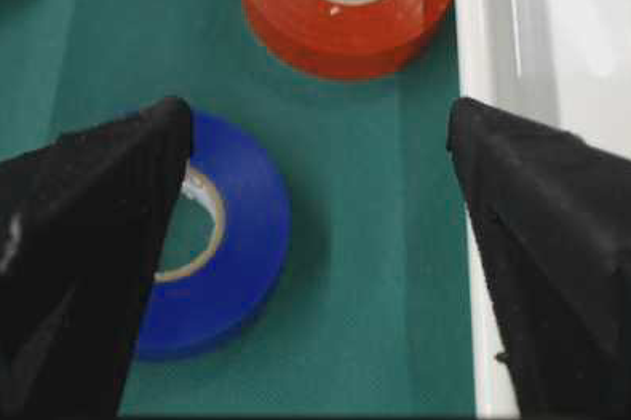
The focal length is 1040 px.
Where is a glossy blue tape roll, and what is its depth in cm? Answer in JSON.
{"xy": [203, 302], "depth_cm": 29.5}
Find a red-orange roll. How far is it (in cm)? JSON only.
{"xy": [331, 35], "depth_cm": 33.9}
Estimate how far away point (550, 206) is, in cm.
10.4
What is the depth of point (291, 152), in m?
0.339
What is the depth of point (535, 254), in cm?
11.1
